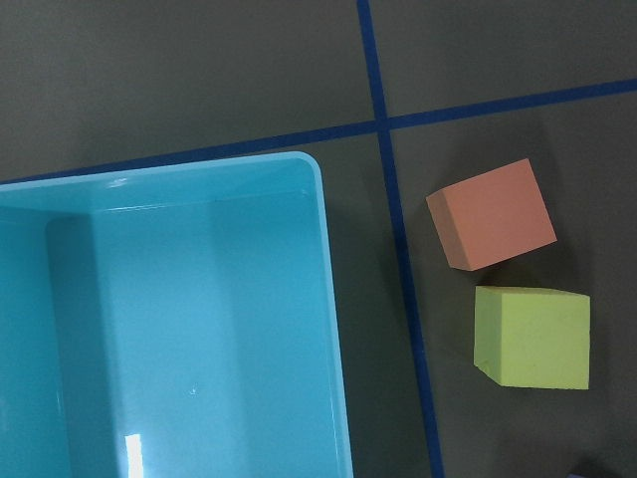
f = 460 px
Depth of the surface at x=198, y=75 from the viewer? It's roughly 38.0 cm from the lens.
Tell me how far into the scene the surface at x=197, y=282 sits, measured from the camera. It's about 37.8 cm away.
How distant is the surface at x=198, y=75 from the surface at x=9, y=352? About 25.5 cm.
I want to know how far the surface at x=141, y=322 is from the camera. I'd estimate 37.9 cm.
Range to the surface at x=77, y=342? Looks like 38.1 cm.
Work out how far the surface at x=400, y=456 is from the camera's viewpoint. About 37.9 cm.
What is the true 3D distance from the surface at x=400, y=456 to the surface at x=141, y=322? The distance is about 23.9 cm.
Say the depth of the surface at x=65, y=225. The camera is 38.1 cm from the surface at x=65, y=225.
